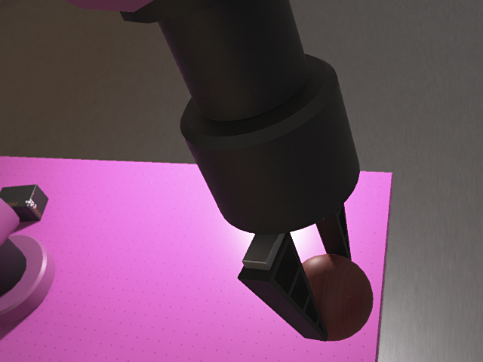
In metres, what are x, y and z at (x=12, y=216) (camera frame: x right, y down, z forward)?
(-0.312, 0.048, 0.712)

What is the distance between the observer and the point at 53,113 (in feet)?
7.24

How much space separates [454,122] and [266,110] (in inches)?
63.94

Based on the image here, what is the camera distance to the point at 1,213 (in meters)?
0.69

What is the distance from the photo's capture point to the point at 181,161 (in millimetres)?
1858

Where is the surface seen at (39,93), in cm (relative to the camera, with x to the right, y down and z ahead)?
(-89.9, -39.1, 232.7)

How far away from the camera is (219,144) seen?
231 mm

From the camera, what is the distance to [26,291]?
2.451 ft

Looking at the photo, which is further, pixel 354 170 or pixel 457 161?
pixel 457 161

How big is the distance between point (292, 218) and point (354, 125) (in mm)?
1588

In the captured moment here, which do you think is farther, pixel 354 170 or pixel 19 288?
pixel 19 288

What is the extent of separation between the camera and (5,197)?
2.859 feet

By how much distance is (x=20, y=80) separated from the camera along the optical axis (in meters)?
2.43

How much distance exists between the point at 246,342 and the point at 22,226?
0.45 meters

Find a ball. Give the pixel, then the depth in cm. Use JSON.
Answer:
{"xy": [339, 294], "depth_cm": 32.0}

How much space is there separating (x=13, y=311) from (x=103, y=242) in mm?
160

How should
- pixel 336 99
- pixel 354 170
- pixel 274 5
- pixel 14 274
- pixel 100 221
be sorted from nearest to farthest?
pixel 274 5, pixel 336 99, pixel 354 170, pixel 14 274, pixel 100 221

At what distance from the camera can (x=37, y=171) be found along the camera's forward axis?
3.154ft
